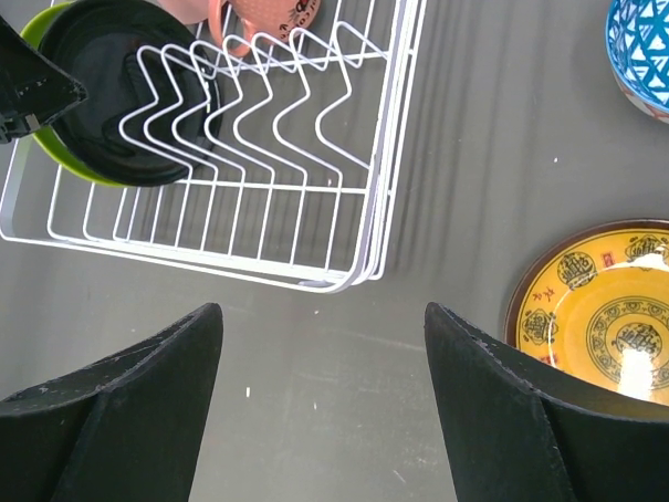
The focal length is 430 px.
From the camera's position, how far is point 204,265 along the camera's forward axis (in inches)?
15.63

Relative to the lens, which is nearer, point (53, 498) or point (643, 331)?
point (53, 498)

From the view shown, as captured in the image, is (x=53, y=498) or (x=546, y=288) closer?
(x=53, y=498)

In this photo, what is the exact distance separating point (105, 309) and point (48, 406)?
16.60 inches

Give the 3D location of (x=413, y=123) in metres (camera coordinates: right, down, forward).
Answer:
(0.062, -0.100, 0.341)

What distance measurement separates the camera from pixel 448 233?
0.316 m

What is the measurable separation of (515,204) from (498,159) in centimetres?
3.5

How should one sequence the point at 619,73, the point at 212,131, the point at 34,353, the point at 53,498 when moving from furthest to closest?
1. the point at 34,353
2. the point at 212,131
3. the point at 619,73
4. the point at 53,498

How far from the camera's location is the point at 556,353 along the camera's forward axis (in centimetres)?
27.2

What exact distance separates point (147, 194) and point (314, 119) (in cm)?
19.1

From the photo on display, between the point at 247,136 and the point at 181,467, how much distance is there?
1.105 ft

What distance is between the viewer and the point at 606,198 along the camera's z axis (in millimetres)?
280

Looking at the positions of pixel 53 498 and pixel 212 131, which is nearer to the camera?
pixel 53 498

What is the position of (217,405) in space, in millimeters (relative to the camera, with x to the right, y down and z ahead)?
(-100, 132, 368)

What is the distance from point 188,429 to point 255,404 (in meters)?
0.256

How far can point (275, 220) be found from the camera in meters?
0.374

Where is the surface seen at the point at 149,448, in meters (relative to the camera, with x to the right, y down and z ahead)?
(-0.038, 0.041, 0.088)

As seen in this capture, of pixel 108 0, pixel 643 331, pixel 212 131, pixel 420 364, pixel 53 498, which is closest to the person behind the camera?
pixel 53 498

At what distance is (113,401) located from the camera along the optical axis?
0.241 ft

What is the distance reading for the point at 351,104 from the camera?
1.193ft

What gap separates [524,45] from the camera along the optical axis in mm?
317

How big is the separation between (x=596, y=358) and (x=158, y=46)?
15.96 inches

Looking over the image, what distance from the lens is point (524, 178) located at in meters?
0.302
